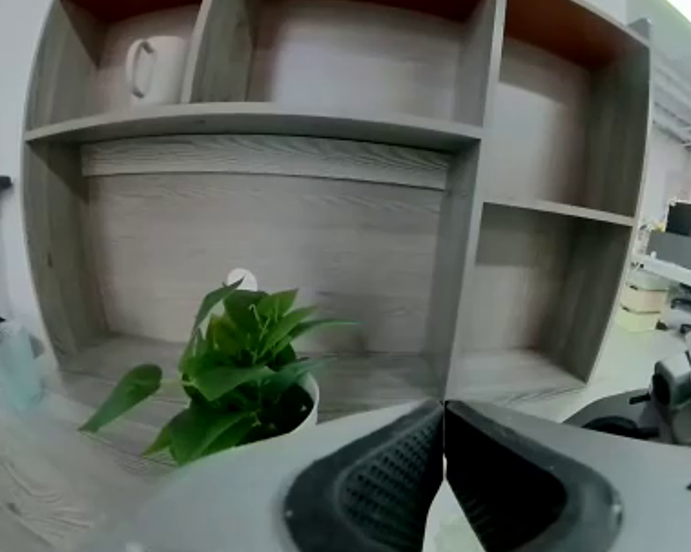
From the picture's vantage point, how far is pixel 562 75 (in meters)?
0.290

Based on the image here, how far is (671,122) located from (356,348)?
480.2cm

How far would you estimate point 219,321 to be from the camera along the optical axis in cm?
24.0

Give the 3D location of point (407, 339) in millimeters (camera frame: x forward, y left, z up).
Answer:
(451, -100, -109)

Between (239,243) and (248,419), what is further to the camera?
(239,243)

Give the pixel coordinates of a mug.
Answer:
(146, 68)

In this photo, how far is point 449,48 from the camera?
0.312 metres

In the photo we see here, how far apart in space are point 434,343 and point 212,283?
0.357 m

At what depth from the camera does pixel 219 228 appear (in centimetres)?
42.0

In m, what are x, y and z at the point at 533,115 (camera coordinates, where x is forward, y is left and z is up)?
(0.320, -0.276, 0.259)

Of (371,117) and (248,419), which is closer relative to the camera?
(248,419)

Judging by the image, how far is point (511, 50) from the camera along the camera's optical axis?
0.293 metres

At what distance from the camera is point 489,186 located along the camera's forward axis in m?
0.364

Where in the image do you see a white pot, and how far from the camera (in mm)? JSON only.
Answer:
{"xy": [312, 416], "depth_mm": 223}

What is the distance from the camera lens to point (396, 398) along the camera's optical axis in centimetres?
35.4

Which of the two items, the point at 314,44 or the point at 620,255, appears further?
the point at 314,44

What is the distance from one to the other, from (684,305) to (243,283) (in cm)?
432.8

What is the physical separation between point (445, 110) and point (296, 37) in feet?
0.796

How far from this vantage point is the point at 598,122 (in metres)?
0.281
